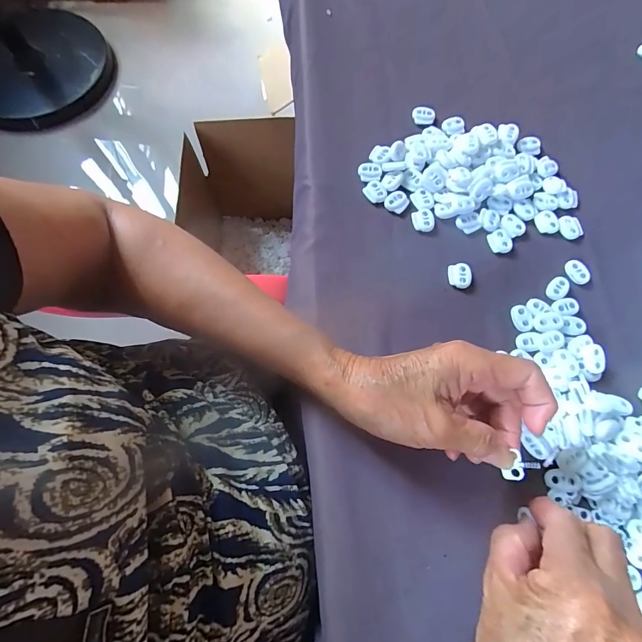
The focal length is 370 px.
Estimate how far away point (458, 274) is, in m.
0.310
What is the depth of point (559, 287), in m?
0.306
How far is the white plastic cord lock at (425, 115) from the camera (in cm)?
36.8
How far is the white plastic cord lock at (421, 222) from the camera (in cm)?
33.0
